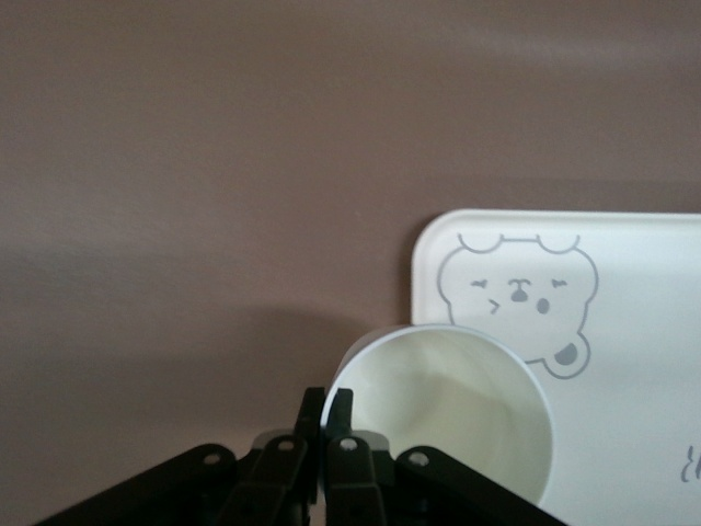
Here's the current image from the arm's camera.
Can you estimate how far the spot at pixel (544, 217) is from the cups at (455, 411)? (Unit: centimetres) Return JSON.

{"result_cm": 13.4}

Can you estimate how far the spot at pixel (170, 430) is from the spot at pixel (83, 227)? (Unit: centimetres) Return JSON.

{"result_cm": 12.8}

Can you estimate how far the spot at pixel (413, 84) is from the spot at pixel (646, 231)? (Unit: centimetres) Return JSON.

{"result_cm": 17.4}

